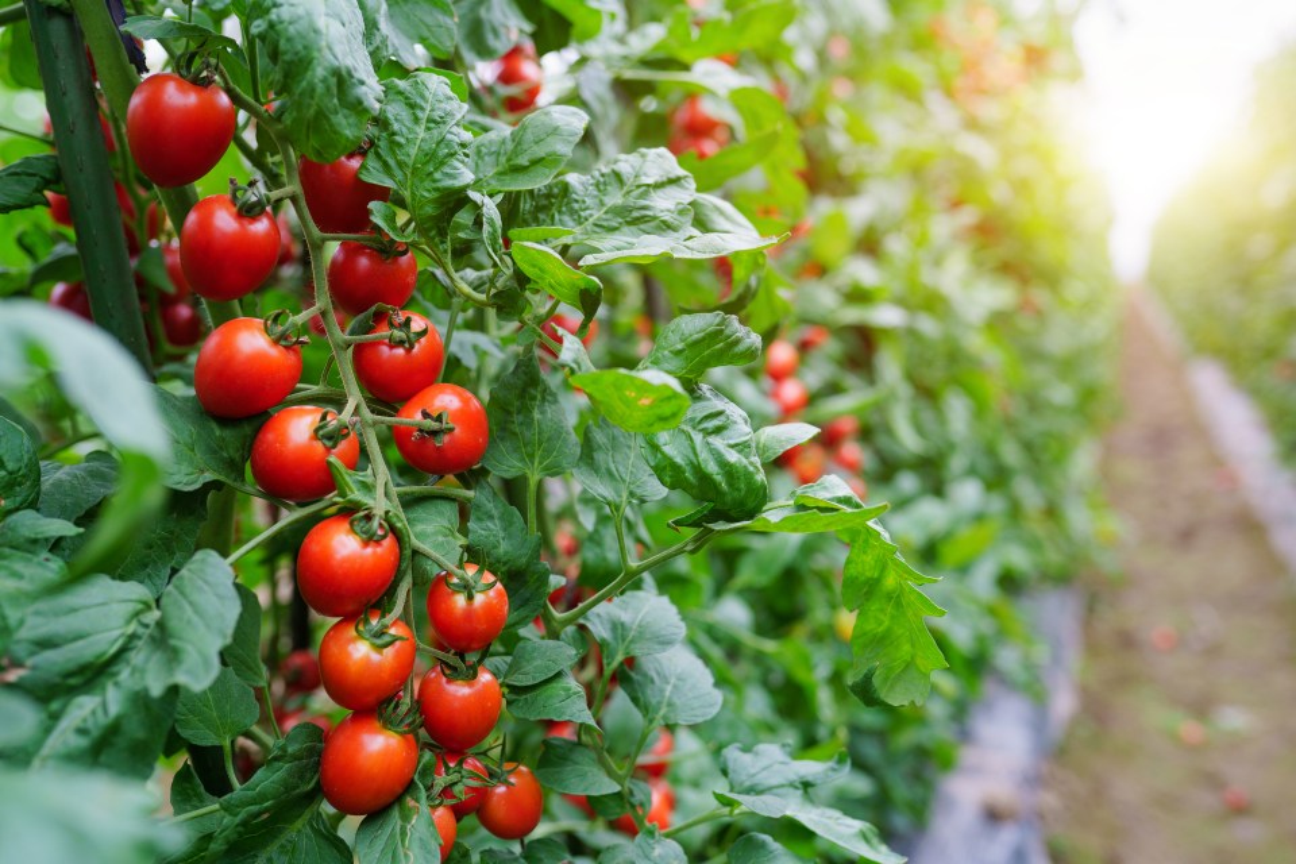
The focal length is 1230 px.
Kindly provide the distance between the green leaf at (888, 623) and the tomato at (177, 128). In centimeters, please. Just the number. -> 25.7
Which one is more distant from the lens: the green leaf at (888, 623) or the spot at (124, 710)? -> green leaf at (888, 623)
I want the one farther from the camera, the tomato at (177, 128) or the spot at (894, 648). -> spot at (894, 648)
Can you tell how far the spot at (452, 419) is from the camera, in centimeters? Just the number. -> 36.2
Camera-to-spot at (80, 357) range, in centimeters? Just the number. -> 22.2
Between the spot at (894, 648) and the spot at (124, 710), what's the distance, in centimeters? Just the number. -> 22.6
